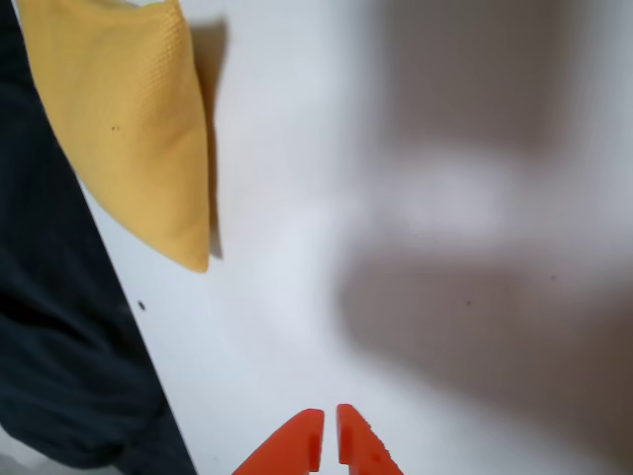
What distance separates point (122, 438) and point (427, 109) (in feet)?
2.15

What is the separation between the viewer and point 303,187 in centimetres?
11.7

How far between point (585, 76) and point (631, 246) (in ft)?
0.13

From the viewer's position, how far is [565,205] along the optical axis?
0.264 ft

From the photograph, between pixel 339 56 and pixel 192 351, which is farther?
pixel 192 351

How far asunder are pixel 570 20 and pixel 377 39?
0.04m

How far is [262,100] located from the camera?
111 mm

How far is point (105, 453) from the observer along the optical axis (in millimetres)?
598

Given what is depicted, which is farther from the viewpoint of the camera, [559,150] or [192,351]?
[192,351]

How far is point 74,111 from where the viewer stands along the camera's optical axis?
4.80 inches

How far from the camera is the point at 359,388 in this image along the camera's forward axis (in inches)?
5.76

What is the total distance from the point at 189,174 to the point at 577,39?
0.11 m

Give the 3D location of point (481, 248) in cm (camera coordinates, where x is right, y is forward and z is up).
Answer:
(4.6, 9.5, -0.2)

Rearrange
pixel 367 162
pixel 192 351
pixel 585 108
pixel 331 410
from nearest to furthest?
1. pixel 585 108
2. pixel 367 162
3. pixel 331 410
4. pixel 192 351

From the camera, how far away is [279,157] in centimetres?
11.7

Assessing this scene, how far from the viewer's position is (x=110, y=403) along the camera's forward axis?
0.46 metres

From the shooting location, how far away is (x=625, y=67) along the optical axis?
6.5 cm

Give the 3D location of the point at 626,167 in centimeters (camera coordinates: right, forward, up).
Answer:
(6.6, 7.2, 1.6)

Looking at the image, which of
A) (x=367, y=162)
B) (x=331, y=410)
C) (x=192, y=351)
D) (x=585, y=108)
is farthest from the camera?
(x=192, y=351)

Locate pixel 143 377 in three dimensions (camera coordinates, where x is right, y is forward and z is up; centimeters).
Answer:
(-21.8, 44.1, -17.3)

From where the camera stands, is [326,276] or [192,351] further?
[192,351]

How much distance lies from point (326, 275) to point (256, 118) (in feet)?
0.20

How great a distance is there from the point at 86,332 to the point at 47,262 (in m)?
0.09
